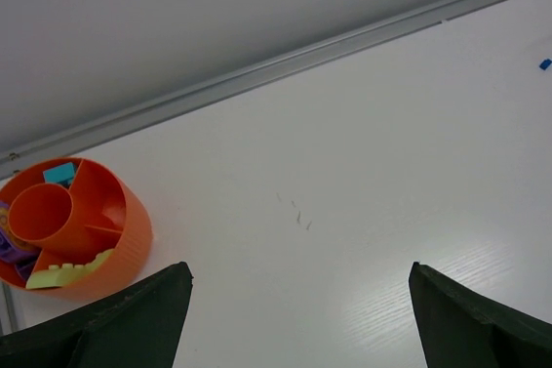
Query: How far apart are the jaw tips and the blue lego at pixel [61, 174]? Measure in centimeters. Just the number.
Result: 38.6
